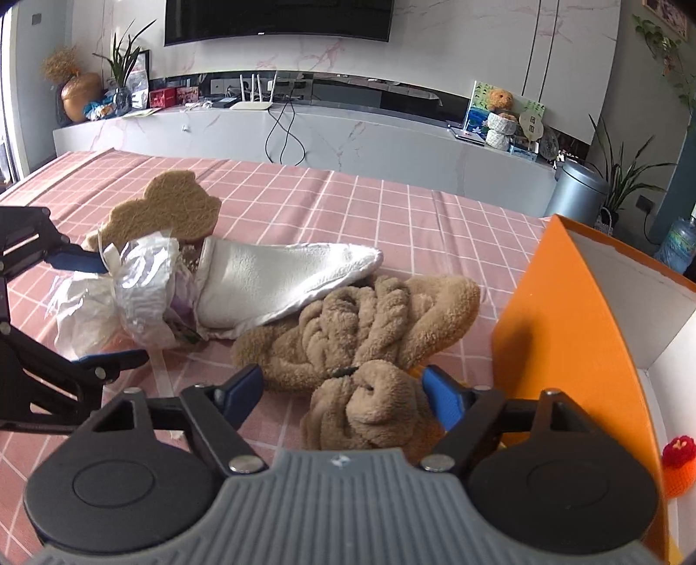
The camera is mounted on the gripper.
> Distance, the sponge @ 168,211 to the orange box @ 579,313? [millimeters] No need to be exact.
My estimate is 286 mm.
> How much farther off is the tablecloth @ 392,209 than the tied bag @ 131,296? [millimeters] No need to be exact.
By about 221 mm.
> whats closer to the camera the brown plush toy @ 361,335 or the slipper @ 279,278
The brown plush toy is nearer the lens.
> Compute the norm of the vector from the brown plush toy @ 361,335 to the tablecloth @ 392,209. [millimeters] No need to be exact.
They're about 259 mm apart.
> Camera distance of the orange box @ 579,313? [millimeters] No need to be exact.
Looks like 123 mm.
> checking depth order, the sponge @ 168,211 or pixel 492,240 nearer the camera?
The sponge @ 168,211 is the nearer one.
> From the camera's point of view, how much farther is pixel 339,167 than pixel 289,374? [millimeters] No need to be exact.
My estimate is 1213 mm.
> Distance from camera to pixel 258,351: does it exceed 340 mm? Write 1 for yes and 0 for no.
0
